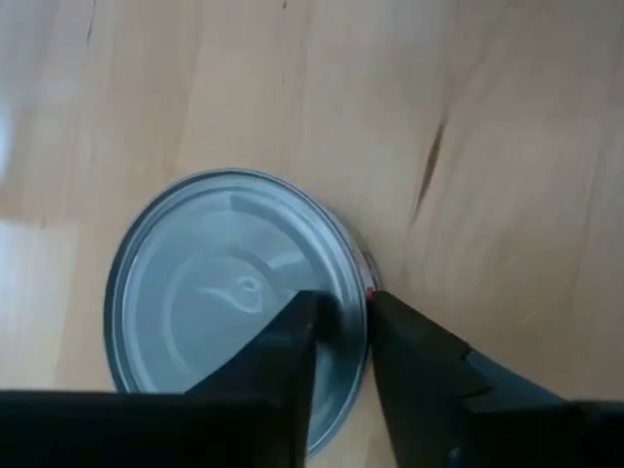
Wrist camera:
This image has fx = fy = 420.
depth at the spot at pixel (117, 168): 176 millimeters
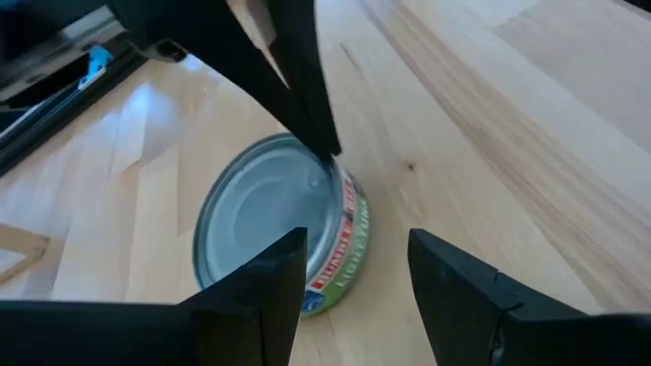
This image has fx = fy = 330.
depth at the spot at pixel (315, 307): 141 millimeters
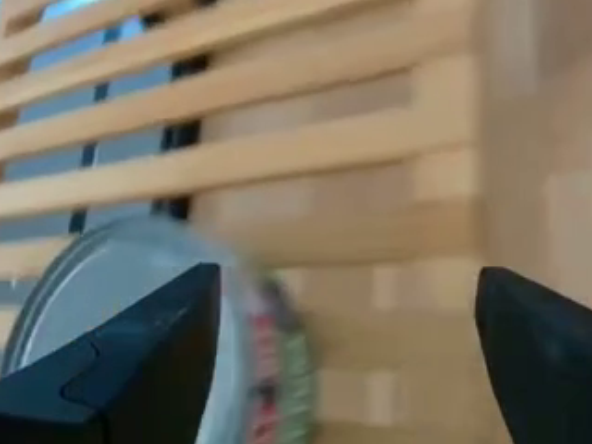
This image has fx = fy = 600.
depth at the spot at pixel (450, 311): 143 millimeters
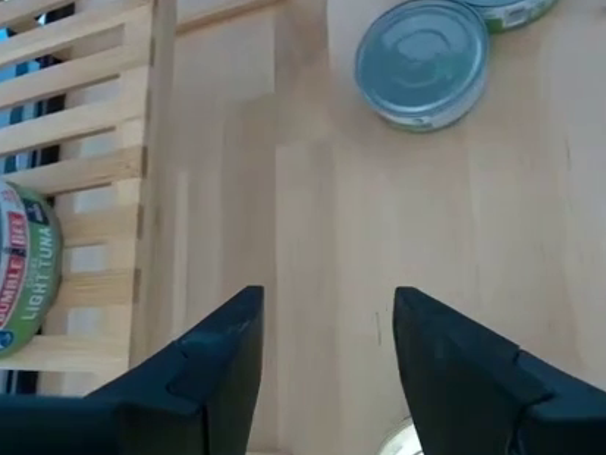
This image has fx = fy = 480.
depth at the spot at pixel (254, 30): 408 millimeters
